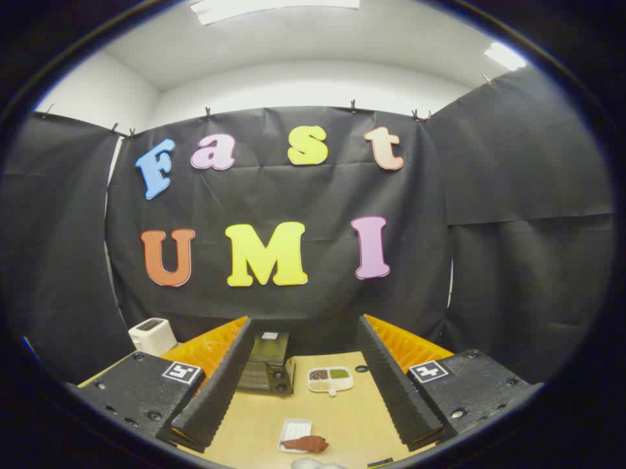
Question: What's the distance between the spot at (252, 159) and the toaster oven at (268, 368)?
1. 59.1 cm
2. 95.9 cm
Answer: 2. 95.9 cm

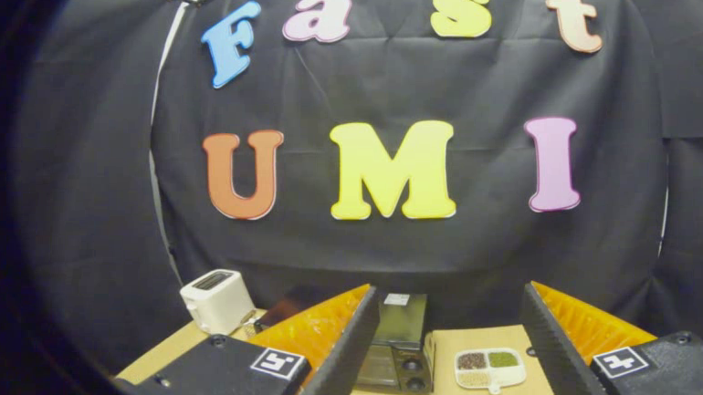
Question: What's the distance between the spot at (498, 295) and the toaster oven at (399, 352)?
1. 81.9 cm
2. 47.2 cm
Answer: 2. 47.2 cm

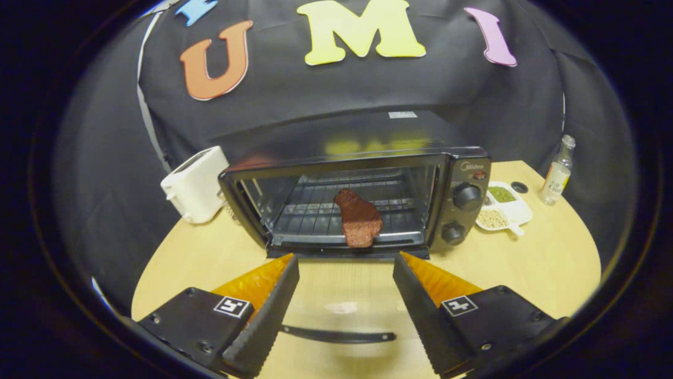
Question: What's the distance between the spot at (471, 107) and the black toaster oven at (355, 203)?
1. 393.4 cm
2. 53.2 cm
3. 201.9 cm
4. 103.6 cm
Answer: 2. 53.2 cm

